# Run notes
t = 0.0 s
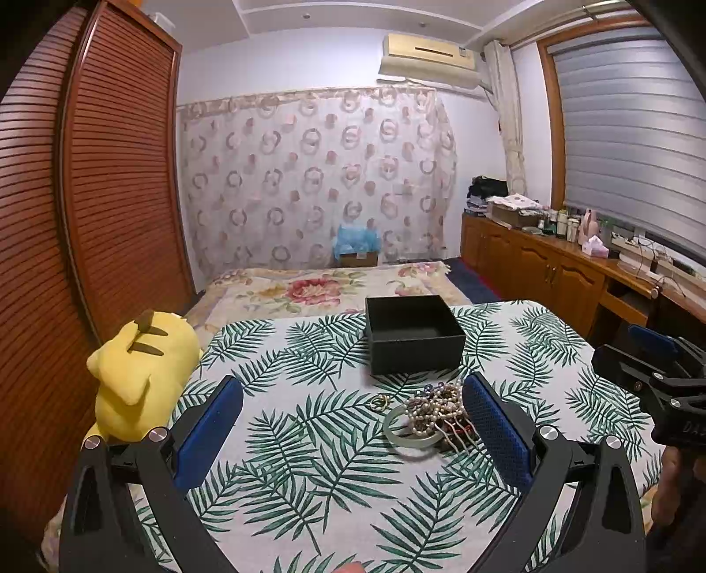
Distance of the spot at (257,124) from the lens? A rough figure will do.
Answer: The range from the camera to the spot at (257,124) is 6 feet.
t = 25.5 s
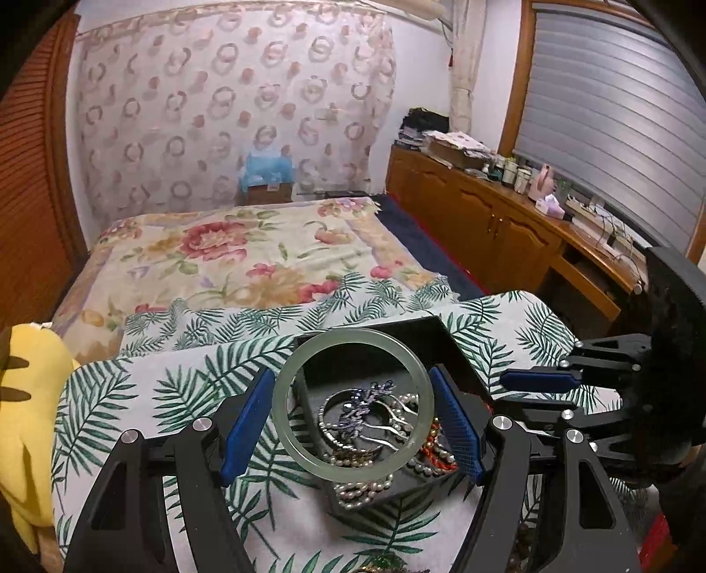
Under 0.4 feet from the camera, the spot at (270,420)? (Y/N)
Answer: N
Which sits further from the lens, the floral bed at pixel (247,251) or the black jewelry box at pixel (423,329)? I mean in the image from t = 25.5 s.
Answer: Ranking the black jewelry box at pixel (423,329) and the floral bed at pixel (247,251) by depth, the farther comes out as the floral bed.
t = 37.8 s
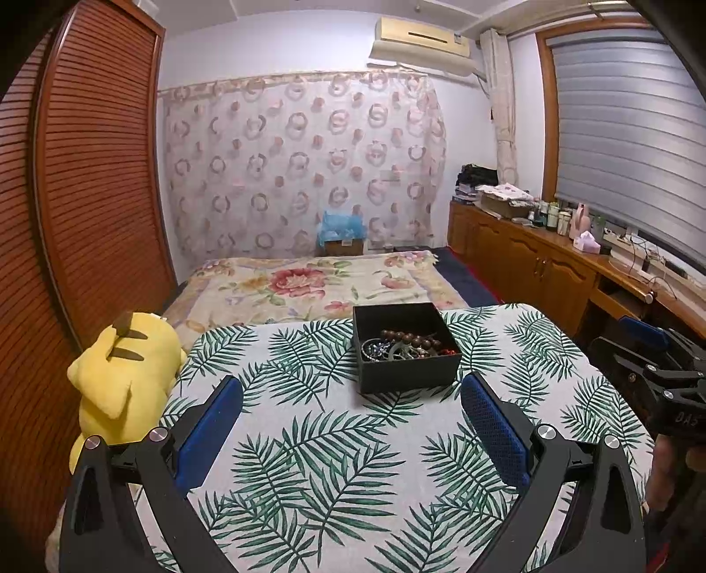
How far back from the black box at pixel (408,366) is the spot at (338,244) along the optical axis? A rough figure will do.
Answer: The camera's distance to the spot at (338,244) is greater than its distance to the black box at pixel (408,366) by 6 feet.
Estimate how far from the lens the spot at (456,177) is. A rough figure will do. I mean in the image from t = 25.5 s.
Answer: The spot at (456,177) appears at a camera distance of 5 feet.
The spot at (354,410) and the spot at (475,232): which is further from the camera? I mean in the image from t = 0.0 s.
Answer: Of the spot at (354,410) and the spot at (475,232), the more distant from the viewpoint is the spot at (475,232).
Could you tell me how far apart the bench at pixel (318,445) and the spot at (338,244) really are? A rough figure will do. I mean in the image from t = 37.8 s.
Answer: Measured in 3D, the distance from the bench at pixel (318,445) to the spot at (338,244) is 6 feet.
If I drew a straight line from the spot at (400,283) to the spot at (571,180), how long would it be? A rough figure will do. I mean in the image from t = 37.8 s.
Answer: The distance separating the spot at (400,283) and the spot at (571,180) is roughly 5 feet.
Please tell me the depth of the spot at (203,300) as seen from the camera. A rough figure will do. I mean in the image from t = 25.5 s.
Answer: The spot at (203,300) lies at roughly 2 feet from the camera.
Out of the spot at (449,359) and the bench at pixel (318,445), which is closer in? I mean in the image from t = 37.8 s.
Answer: Between the bench at pixel (318,445) and the spot at (449,359), the nearer to the camera turns out to be the bench at pixel (318,445).
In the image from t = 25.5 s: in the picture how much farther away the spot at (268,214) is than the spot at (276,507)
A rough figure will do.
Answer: With the spot at (276,507) set to zero depth, the spot at (268,214) sits at 3 feet.
